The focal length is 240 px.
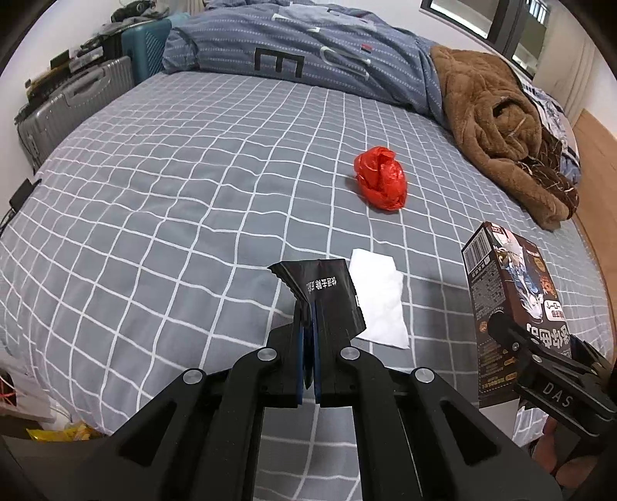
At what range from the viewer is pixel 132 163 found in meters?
0.281

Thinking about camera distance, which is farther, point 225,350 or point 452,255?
point 452,255

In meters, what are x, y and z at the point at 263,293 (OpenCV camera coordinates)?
(-0.038, 0.037, 0.209)

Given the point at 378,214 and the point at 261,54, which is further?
the point at 261,54

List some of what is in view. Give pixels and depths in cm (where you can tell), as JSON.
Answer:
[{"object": "blue quilt", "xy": [309, 50], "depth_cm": 50.7}, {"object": "black foil wrapper", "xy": [320, 287], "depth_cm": 13.6}, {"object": "white tissue", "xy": [380, 299], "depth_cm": 22.7}, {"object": "brown fleece garment", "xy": [498, 127]}, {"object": "crumpled red plastic bag", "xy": [382, 179], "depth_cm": 27.3}, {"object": "bed", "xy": [174, 193], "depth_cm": 26.1}]

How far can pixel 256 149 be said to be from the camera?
1.105 ft

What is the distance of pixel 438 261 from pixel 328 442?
244 mm

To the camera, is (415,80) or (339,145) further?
(415,80)

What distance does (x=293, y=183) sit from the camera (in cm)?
30.2

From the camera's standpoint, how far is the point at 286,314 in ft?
0.672

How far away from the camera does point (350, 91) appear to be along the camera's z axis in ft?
1.971

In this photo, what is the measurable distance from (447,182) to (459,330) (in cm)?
31.7

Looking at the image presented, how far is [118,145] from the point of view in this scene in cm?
30.4

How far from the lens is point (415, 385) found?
2.40 inches

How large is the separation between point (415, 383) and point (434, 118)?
85.6 centimetres

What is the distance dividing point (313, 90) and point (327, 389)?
2.383 ft

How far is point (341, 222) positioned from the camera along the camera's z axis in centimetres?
27.7

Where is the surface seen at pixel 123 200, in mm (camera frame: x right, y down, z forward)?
(-243, -70, 240)
